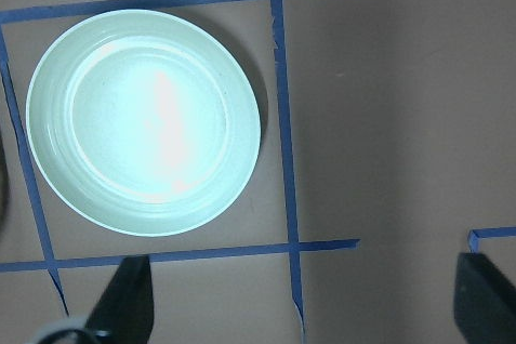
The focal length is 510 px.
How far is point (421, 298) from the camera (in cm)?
50.4
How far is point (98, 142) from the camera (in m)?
0.45
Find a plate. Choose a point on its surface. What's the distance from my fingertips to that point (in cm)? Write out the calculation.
Where the fingertips would meet: at (302, 267), depth ≈ 15.9 cm
Plate: at (142, 119), depth ≈ 44.3 cm
Ahead = object depth - fingertip depth = 44.3 - 15.9 = 28.4 cm
Right of the fingertips ≈ -12.0 cm
Down from the fingertips ≈ -6.0 cm
Straight-line distance = sqrt(ahead^2 + right^2 + down^2) = sqrt(28.4^2 + (-12.0)^2 + (-6.0)^2) = 31.4 cm
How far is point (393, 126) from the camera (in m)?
0.45
